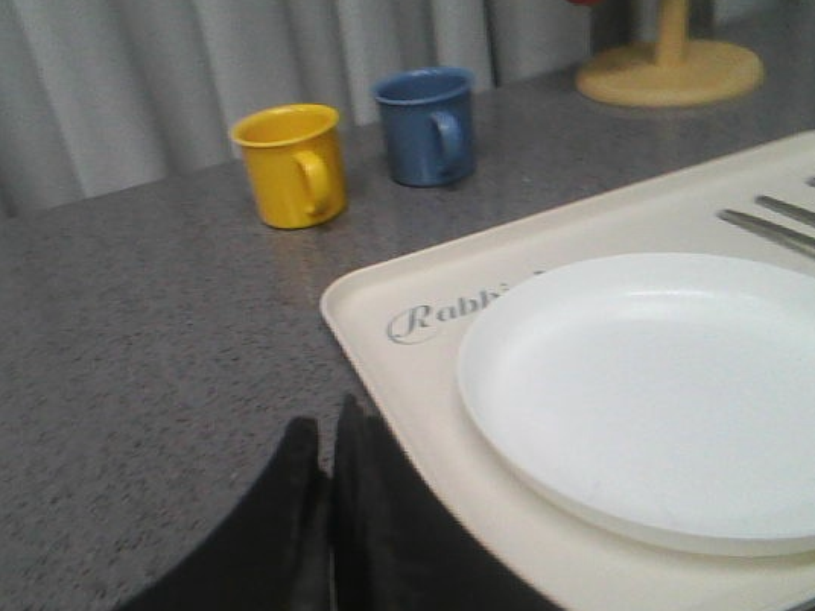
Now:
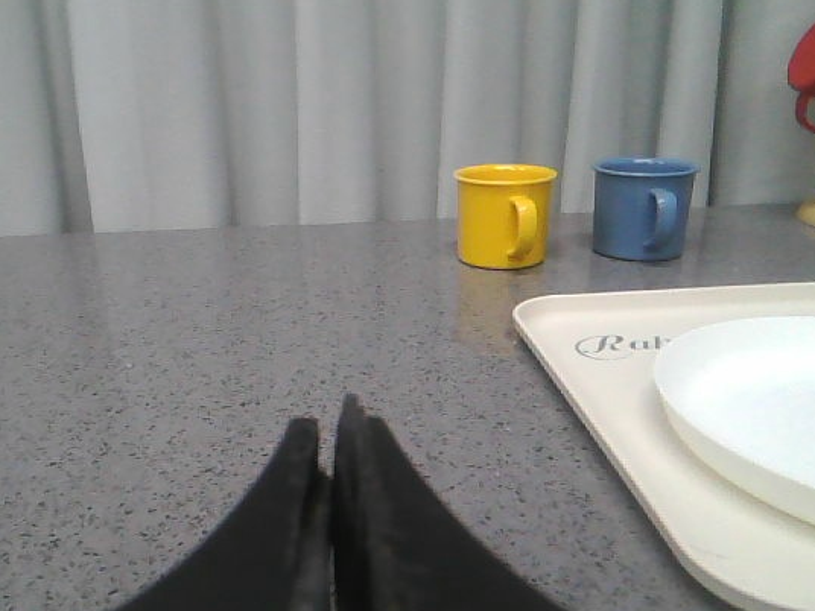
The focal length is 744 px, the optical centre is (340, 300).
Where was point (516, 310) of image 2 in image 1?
[323, 300]
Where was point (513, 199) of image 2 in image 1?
[298, 158]
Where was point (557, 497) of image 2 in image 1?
hidden
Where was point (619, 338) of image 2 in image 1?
[427, 308]
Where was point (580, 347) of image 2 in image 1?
[391, 330]
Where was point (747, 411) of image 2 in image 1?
[549, 386]
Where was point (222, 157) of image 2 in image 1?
out of view
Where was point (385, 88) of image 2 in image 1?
[137, 31]
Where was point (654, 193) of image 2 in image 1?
[435, 119]
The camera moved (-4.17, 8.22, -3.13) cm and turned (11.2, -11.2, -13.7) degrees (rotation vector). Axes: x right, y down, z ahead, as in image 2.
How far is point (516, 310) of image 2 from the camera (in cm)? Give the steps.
Same point in image 1: (323, 300)
Lens distortion: small
With the camera's turn undone = (323, 300) rotated by (-11.2, 11.2, 13.7) degrees = (453, 461)
Parallax in y = 461 - 310 = 151 px
Pixels from centre = 461 - 300 = 161 px
Depth = (focal length · move down - pixels from centre · move ahead) / parallax = (744 · 8.22 - 161 · (-3.13)) / 151 = (6115.68 - (-503.93)) / 151 = 6619.61 / 151 = 43.8 cm
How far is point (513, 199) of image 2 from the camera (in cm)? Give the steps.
Same point in image 1: (298, 158)
Lens distortion: small
With the camera's turn undone = (298, 158) rotated by (-11.2, 11.2, 13.7) degrees = (460, 315)
Parallax in y = 315 - 199 = 116 px
Pixels from centre = 315 - 300 = 15 px
Depth = (focal length · move down - pixels from centre · move ahead) / parallax = (744 · 8.22 - 15 · (-3.13)) / 116 = (6115.68 - (-46.95)) / 116 = 6162.63 / 116 = 53.1 cm
